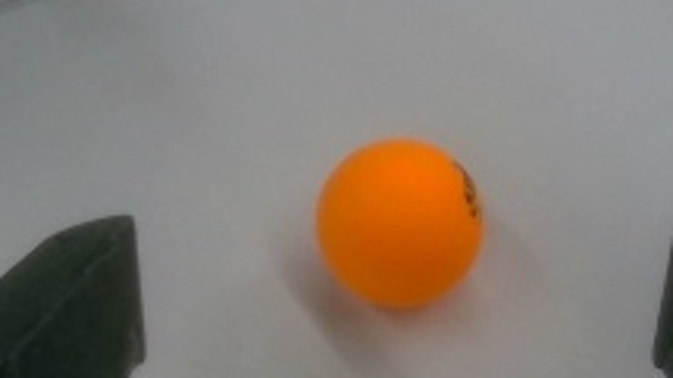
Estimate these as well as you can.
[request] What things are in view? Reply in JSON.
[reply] ["orange ball", "grey-white surface", "dark gripper fingers"]
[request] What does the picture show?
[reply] An orange ball with a small dark marking rests on a plain grey-white surface, with dark gripper fingers at the left and right edges.
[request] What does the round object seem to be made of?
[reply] Plastic, by the look of it
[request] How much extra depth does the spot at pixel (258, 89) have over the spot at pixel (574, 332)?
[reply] about 5.6 centimeters
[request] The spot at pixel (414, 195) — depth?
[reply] about 15.2 centimeters
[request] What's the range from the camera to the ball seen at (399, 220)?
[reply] about 15.2 centimeters
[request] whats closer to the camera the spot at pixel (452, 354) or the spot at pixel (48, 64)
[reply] the spot at pixel (452, 354)
